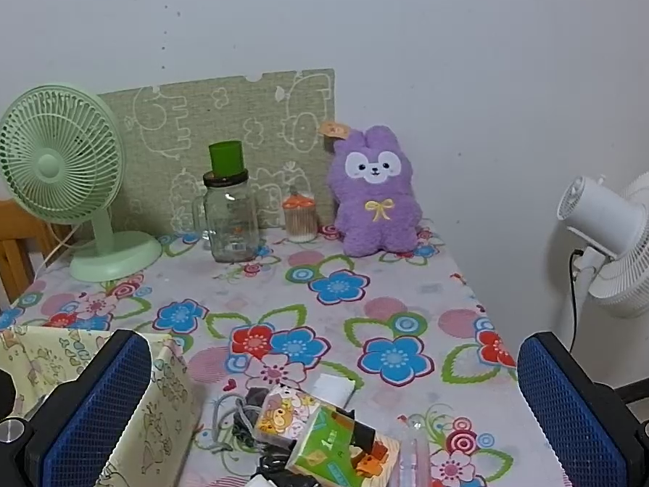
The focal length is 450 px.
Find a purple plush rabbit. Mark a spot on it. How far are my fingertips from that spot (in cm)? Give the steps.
Where the fingertips would meet: at (336, 331), depth ~ 12.9 cm
Purple plush rabbit: at (370, 177), depth ~ 70.1 cm
Forward = object depth - fingertip depth = 70.1 - 12.9 = 57.2 cm
Right of the fingertips ~ 5.9 cm
Down from the fingertips ~ -8.5 cm
Straight-line distance = sqrt(forward**2 + right**2 + down**2) = sqrt(57.2**2 + 5.9**2 + (-8.5)**2) = 58.1 cm
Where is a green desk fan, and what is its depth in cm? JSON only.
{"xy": [56, 144], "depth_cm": 53.3}
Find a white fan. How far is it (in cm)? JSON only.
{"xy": [640, 236], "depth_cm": 64.4}
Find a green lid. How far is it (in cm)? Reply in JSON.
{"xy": [225, 154], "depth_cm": 65.3}
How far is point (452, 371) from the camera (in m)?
0.427
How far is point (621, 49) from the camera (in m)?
0.731
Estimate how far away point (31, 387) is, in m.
0.356
